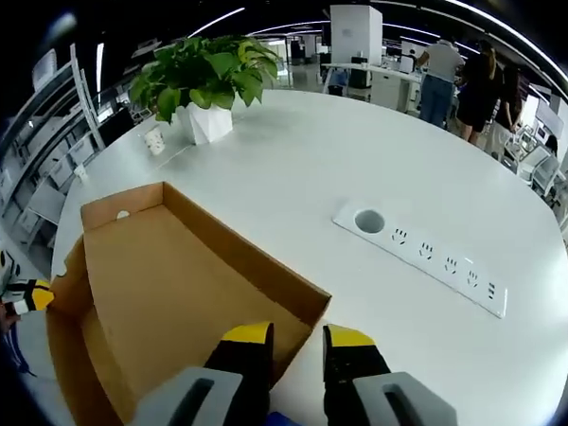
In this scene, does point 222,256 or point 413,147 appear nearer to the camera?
point 222,256

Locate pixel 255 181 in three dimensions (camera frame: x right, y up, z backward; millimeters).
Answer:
(-49, 54, -335)

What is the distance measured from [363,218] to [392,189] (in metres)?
0.090

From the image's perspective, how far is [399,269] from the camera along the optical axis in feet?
0.647

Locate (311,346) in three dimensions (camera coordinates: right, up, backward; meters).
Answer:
(0.025, -0.124, -0.155)

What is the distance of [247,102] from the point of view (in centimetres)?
44.0

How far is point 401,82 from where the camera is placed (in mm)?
1929

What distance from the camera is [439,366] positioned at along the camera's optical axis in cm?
10.9

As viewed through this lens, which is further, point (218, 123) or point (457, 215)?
point (218, 123)

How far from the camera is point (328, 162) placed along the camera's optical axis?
14.03 inches

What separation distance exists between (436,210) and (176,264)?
373 millimetres

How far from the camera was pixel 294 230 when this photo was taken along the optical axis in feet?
0.831

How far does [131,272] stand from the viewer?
0.553 ft

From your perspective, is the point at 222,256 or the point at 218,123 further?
the point at 218,123

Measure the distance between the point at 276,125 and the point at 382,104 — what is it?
260.9 cm

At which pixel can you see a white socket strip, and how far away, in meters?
(422, 256), 0.203 meters

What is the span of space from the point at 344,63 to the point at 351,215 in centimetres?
359.7

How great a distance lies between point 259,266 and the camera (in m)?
0.181
